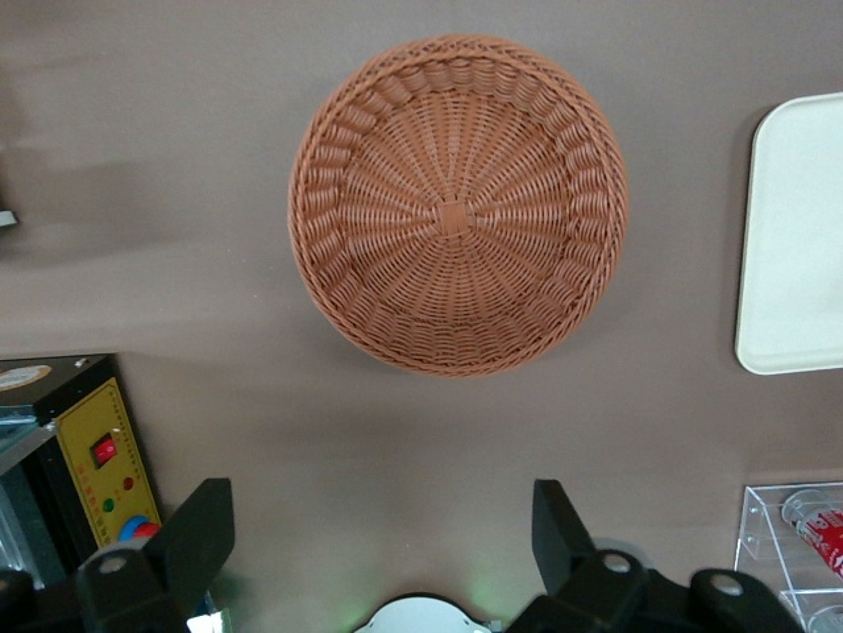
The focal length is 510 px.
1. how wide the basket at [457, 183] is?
28.6 centimeters, roughly.
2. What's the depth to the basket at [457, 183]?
Close to 47.2 centimeters.
